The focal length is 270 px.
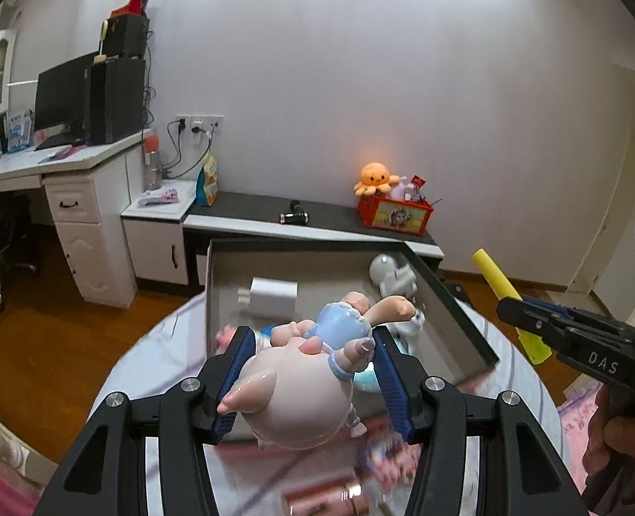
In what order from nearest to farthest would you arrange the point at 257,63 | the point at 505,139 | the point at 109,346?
the point at 109,346 → the point at 257,63 → the point at 505,139

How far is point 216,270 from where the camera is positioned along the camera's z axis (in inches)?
12.63

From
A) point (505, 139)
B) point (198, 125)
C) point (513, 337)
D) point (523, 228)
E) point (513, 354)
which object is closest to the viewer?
point (513, 354)

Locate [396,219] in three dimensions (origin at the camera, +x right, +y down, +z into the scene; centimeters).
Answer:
(38.0, -18.6, 125.3)

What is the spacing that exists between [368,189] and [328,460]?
3.760 feet

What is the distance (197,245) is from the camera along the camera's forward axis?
108.0cm

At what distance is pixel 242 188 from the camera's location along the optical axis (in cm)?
132.1

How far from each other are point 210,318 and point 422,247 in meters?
1.144

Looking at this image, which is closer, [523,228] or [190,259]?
[190,259]

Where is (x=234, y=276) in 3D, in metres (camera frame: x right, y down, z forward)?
(-0.106, 0.023, 0.336)

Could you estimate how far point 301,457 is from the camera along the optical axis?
7.10 inches

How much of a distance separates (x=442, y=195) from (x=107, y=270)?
1767 millimetres

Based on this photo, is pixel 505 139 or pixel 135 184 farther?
pixel 505 139

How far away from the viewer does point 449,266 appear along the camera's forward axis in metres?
1.743

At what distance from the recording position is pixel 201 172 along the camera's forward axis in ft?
3.457

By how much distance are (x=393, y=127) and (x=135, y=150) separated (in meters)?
1.231

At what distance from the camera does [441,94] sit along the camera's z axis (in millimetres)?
1099

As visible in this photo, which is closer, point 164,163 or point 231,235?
point 231,235

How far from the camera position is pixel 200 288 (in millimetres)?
1207

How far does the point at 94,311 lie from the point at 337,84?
5.231ft

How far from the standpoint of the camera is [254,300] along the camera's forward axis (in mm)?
282

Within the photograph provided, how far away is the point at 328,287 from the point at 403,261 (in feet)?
0.412

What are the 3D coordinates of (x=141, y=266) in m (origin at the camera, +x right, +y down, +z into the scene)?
(-0.837, 0.040, 1.094)
